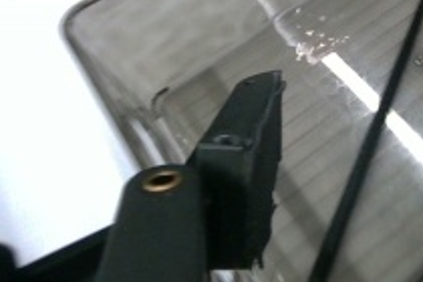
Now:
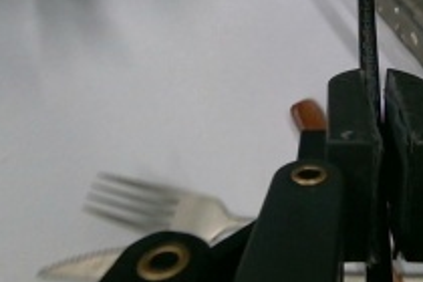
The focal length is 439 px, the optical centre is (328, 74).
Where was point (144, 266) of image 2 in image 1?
on the gripper
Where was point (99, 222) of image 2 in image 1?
out of view
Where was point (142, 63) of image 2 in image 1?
out of view
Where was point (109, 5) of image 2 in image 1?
out of view
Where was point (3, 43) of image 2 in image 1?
out of view
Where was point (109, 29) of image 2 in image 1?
out of view
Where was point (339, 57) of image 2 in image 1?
out of view
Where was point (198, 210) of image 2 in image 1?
out of view
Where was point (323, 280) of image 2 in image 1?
on the gripper
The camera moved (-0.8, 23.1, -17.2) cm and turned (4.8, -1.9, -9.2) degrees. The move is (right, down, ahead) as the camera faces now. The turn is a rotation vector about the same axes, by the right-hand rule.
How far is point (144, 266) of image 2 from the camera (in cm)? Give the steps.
Same point in image 1: it moves with the camera, so can't triangulate
Depth by eye ≈ 5.6 cm
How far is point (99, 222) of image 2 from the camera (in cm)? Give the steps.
Same point in image 1: out of view, so can't triangulate
Depth by eye ≈ 21.7 cm
